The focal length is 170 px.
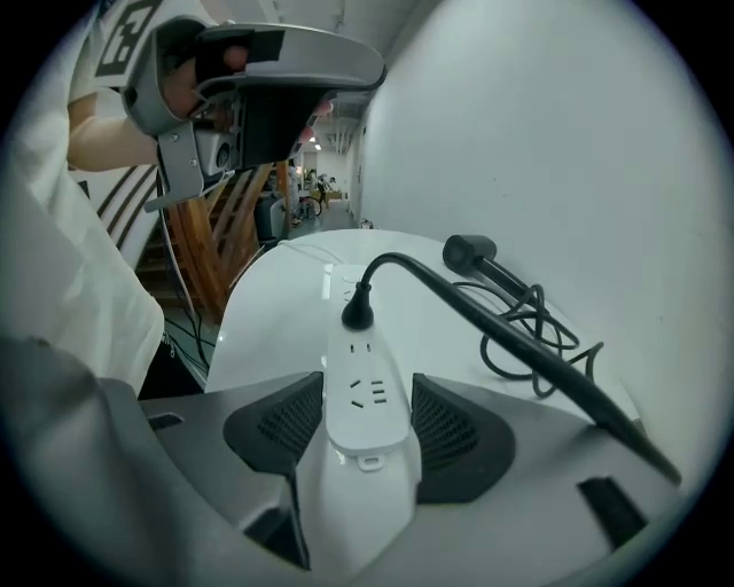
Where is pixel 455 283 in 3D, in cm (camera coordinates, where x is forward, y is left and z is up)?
(28.0, -15.0, 1.4)

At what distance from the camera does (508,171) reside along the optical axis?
33.6cm

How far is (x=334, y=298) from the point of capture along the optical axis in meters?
0.18

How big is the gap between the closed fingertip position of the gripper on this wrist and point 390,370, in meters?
0.02

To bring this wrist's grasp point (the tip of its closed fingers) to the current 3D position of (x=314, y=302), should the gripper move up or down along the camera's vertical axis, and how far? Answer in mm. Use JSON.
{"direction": "up", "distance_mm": 40}

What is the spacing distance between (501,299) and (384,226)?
143.2cm

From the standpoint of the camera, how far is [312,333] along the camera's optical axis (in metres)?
0.18

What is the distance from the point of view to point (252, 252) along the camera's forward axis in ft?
4.63

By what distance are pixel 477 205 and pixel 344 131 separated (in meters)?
5.08

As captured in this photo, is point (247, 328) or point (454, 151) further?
point (454, 151)

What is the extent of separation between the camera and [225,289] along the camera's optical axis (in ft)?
3.28

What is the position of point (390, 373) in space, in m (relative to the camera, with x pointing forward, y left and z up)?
(0.113, -0.015, -0.056)

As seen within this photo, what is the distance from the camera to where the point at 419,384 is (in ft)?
0.27

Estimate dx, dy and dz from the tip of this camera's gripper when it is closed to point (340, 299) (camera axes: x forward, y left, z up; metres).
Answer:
(0.068, 0.022, 0.045)

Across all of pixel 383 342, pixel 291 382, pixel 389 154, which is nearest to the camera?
pixel 291 382

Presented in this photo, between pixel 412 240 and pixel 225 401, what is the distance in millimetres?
478

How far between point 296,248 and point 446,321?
32.1cm

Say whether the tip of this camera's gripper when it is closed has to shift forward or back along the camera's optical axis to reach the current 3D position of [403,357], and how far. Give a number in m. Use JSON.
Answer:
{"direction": "forward", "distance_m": 0.057}

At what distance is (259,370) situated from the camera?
13.2 centimetres

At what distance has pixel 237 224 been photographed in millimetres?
1149

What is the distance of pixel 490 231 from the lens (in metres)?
0.44

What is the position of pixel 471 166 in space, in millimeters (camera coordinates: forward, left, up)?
(466, -354, 429)

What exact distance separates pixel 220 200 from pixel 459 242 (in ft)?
5.33

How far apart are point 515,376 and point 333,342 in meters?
0.19

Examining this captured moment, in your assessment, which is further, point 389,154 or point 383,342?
point 389,154

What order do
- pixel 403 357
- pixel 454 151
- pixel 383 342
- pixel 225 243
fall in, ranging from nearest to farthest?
pixel 383 342 → pixel 403 357 → pixel 454 151 → pixel 225 243

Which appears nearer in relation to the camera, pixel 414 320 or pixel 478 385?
pixel 478 385
